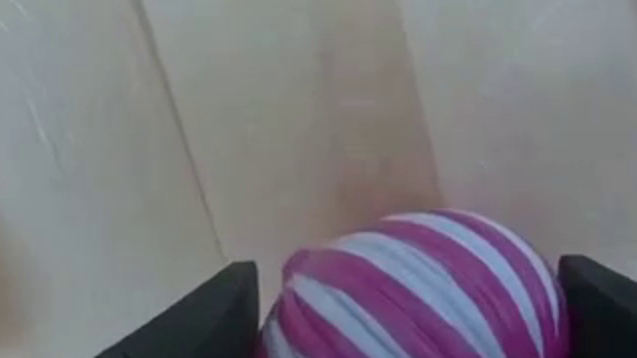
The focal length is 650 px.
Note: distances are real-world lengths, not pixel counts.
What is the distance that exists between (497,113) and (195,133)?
5.5cm

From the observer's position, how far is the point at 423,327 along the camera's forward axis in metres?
0.081

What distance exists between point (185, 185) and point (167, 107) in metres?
0.015

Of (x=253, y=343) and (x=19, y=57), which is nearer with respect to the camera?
(x=253, y=343)

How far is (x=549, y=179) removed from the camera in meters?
0.117

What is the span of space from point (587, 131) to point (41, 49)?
0.329 feet

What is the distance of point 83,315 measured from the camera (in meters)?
0.135

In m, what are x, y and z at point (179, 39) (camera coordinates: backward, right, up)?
(-0.118, -0.025, 0.025)

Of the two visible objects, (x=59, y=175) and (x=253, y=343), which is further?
(x=59, y=175)

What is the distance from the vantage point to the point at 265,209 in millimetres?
124

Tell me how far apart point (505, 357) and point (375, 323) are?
1.7 cm

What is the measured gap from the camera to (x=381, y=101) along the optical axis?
11.7 cm

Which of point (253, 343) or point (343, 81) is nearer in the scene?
point (253, 343)

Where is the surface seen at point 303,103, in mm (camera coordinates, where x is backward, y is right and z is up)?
(-118, -3, 14)

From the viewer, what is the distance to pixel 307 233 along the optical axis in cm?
12.5

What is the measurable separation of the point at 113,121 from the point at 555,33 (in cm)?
8.1

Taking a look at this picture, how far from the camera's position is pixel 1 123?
0.411ft

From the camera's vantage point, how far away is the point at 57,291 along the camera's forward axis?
0.134 m

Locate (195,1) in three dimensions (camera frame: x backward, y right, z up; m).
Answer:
(-0.116, -0.022, 0.031)

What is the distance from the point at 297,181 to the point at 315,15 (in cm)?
3.0

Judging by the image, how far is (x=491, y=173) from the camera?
118 millimetres
